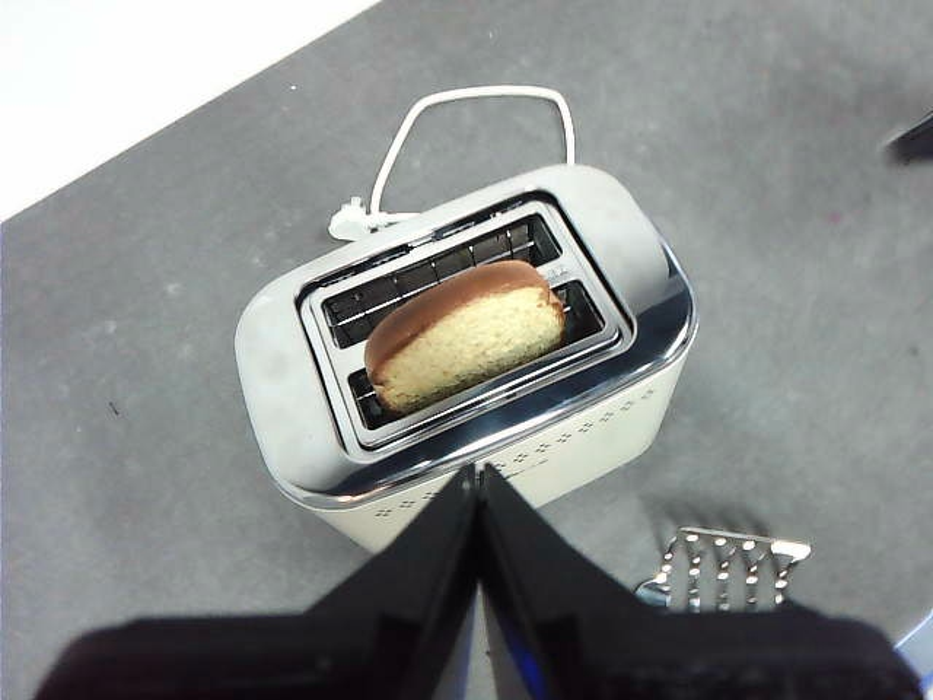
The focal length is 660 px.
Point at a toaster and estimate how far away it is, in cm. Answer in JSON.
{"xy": [578, 411], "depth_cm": 33.6}
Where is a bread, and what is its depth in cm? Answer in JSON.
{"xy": [490, 320], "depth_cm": 32.7}
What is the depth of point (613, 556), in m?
0.470
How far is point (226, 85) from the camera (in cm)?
72.3
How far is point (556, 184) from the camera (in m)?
0.393
